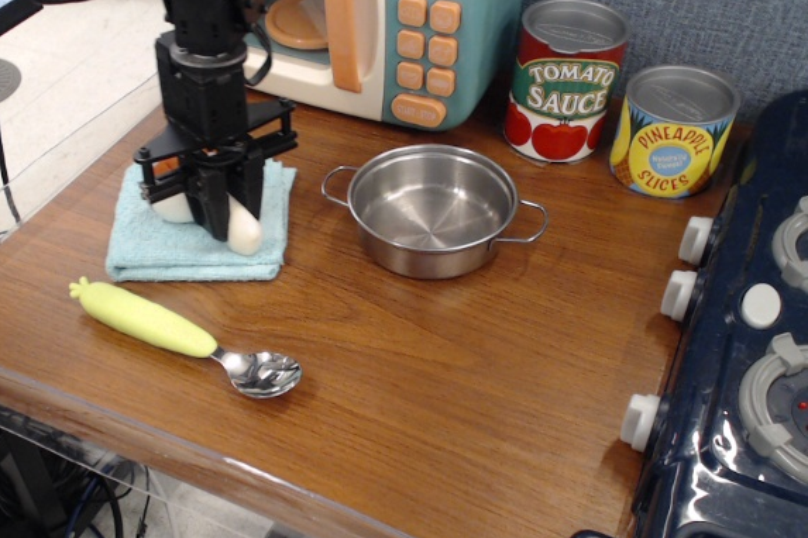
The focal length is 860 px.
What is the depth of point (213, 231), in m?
0.49
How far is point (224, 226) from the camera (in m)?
0.50
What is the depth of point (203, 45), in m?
0.43
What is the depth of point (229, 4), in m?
0.42
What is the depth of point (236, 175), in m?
0.50
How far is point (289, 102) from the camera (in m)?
0.50
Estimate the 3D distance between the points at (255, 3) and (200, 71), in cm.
4.6
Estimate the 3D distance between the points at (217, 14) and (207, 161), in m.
0.08
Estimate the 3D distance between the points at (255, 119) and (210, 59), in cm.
5.5
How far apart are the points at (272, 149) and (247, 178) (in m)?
0.03
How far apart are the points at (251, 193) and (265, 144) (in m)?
0.03
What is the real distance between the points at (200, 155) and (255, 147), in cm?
3.3
